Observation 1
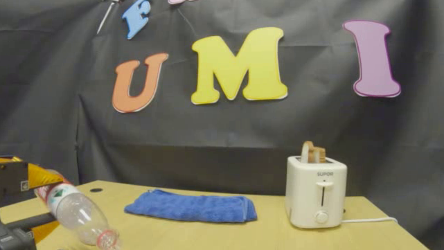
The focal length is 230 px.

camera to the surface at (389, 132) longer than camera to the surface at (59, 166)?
Nope
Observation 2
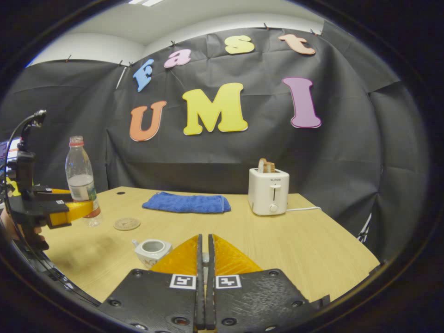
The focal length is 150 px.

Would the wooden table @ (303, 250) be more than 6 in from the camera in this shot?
Yep
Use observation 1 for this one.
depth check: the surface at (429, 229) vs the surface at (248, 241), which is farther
The surface at (429, 229) sits farther back.
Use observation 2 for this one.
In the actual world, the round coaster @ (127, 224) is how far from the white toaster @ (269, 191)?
Approximately 19.6 in.
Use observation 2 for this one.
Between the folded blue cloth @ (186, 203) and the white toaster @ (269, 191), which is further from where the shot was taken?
The folded blue cloth is more distant.
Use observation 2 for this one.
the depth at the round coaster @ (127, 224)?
It's roughly 15.4 in from the lens.
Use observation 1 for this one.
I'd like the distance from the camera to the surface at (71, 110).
50.0 in.
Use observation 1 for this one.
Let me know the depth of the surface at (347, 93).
It's about 25.5 in away.
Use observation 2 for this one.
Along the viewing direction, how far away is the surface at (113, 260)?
The surface at (113, 260) sits about 7.9 in away.
